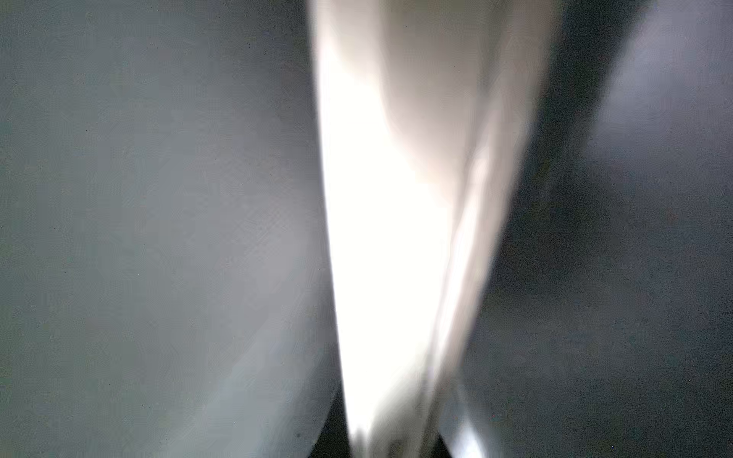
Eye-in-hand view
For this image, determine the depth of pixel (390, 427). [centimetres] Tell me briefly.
Pixel (390, 427) sits 6.2 cm from the camera.

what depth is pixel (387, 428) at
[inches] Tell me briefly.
The depth of pixel (387, 428) is 3.2 in.

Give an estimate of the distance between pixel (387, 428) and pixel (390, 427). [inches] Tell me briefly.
Measured point to point, pixel (387, 428) and pixel (390, 427) are 1.0 in apart.

